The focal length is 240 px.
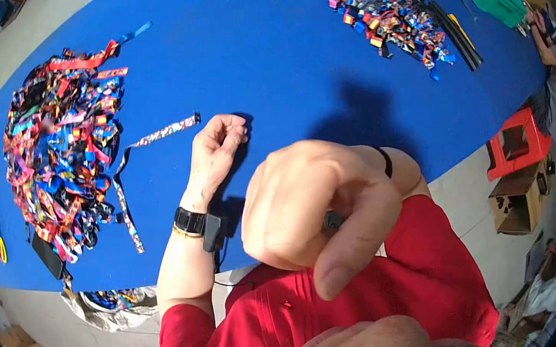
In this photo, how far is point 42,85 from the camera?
374mm

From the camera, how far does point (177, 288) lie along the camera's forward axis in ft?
1.129

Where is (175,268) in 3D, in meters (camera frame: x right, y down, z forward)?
(-0.166, 0.167, 0.350)

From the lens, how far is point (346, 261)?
99 mm

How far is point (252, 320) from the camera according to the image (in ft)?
0.845

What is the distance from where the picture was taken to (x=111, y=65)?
45.8 centimetres

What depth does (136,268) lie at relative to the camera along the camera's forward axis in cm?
41.2

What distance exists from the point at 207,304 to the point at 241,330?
0.520 ft

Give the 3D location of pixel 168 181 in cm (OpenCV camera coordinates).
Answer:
(-21.0, 1.8, 42.2)

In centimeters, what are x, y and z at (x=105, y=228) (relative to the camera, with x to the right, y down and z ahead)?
(-37.3, 13.7, 40.9)

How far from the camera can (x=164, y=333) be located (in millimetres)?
273

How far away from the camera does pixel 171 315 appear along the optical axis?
30.6cm

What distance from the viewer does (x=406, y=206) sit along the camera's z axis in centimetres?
29.0
